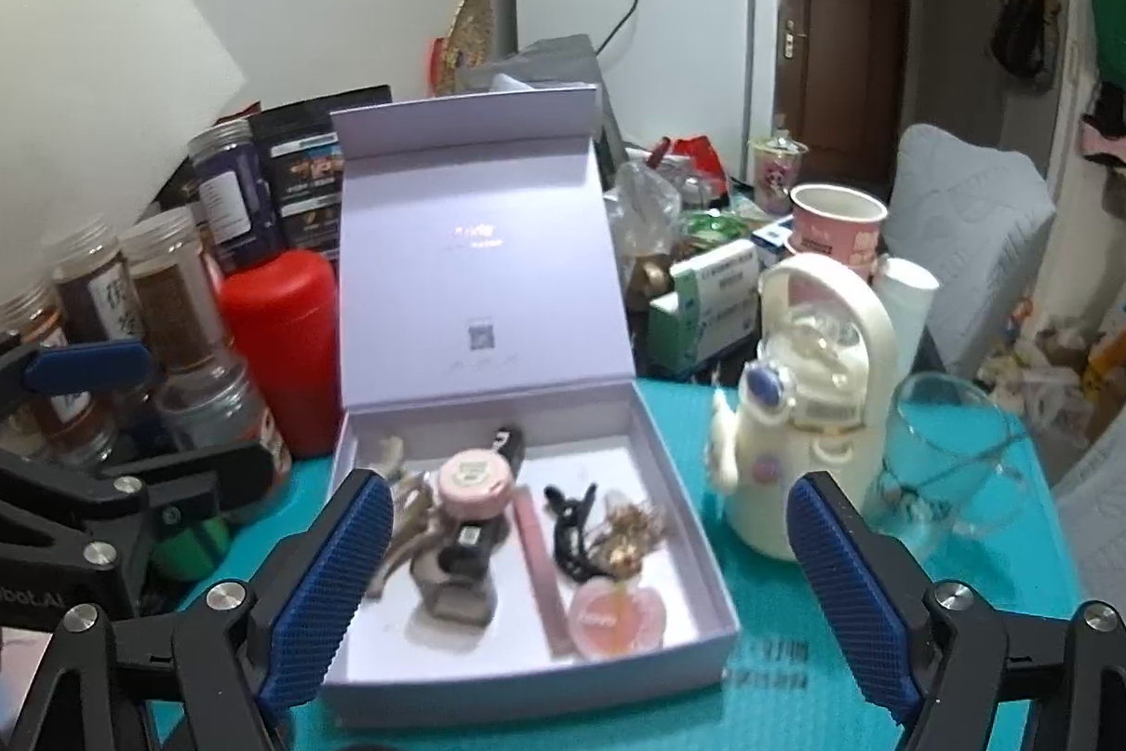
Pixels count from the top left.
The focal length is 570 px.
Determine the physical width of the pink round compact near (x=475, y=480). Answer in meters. 0.050 m
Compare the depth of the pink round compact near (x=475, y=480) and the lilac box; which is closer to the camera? The pink round compact
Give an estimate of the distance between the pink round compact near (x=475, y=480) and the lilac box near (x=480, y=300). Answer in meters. 0.145 m
